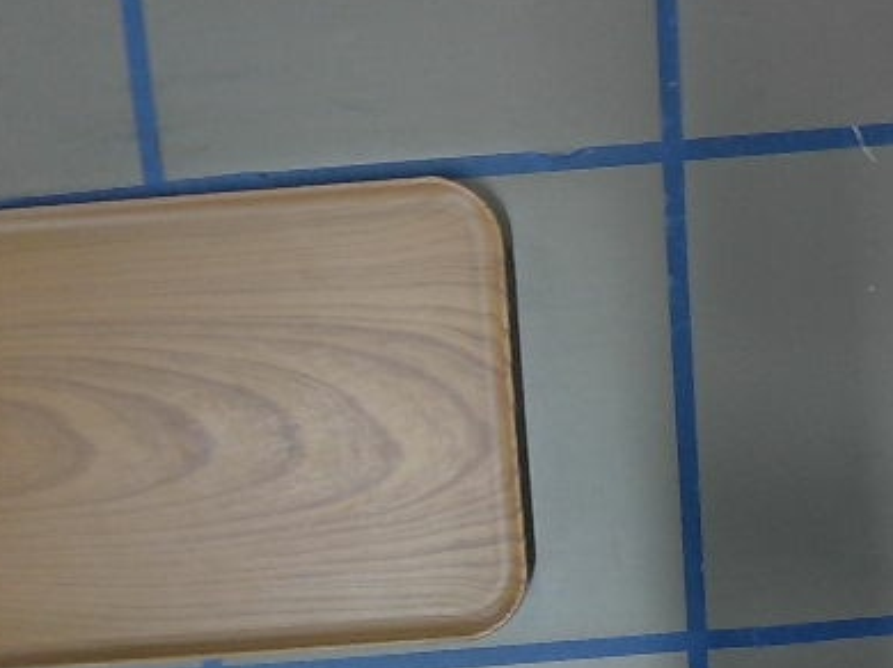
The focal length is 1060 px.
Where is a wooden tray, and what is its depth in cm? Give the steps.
Pixel: (200, 426)
Endpoints: (172, 200), (205, 652)
Size in the image = sqrt((205 - 172)^2 + (652 - 200)^2) = 453 px
Physical size ≈ 22.3 cm
Depth = focal length * physical size / size in the image = 1060 * 22.3 / 453 = 52.2 cm
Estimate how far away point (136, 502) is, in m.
0.520
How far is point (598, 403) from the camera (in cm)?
51.3
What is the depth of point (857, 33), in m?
0.487
